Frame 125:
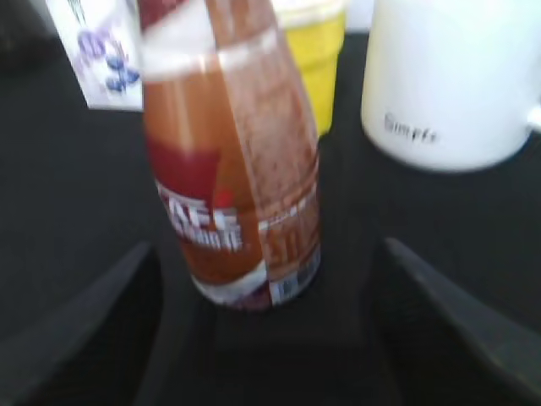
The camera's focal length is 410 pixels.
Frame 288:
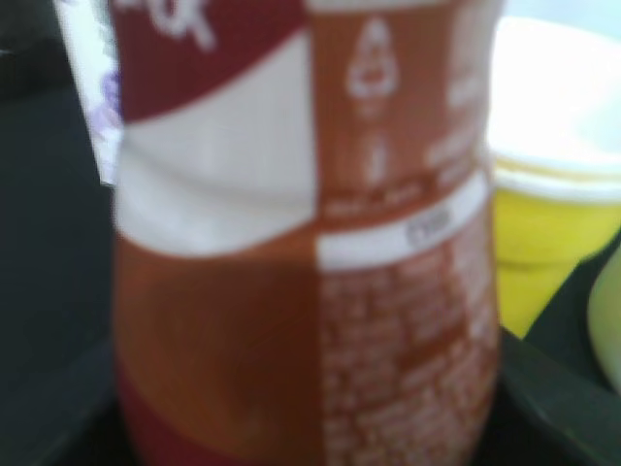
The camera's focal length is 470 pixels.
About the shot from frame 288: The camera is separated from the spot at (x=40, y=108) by twenty-three centimetres.
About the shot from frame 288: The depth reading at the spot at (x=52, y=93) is twenty-four centimetres.
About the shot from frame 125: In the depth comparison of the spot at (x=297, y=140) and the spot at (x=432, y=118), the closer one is the spot at (x=297, y=140).
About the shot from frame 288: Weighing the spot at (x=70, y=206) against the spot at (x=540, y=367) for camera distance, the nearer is the spot at (x=540, y=367).
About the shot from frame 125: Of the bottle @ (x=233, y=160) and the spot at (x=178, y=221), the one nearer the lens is the bottle @ (x=233, y=160).
